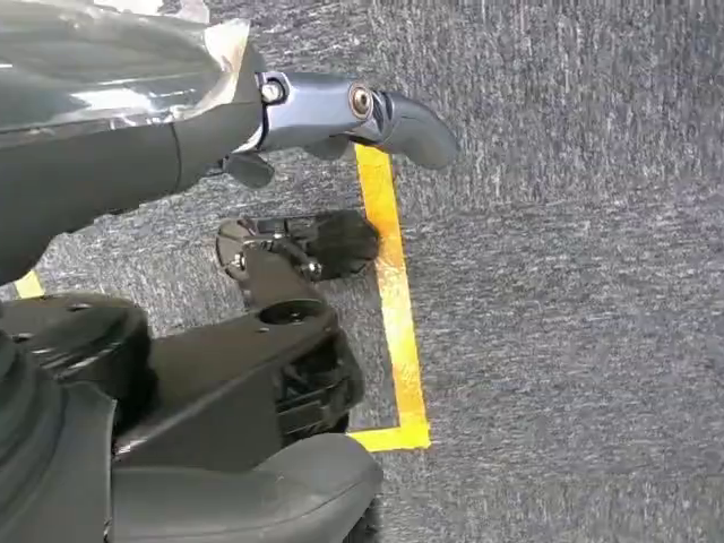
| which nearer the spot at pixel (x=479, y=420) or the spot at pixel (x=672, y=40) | the spot at pixel (x=672, y=40) |
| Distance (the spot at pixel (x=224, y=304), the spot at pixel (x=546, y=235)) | 39.7 cm |
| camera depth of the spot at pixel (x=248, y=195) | 56.9 cm |
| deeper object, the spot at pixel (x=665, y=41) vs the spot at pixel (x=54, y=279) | the spot at pixel (x=54, y=279) |
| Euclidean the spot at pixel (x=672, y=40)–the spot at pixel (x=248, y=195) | 46.9 cm |
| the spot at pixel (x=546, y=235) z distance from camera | 57.2 cm |
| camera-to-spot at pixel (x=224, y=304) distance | 61.7 cm |
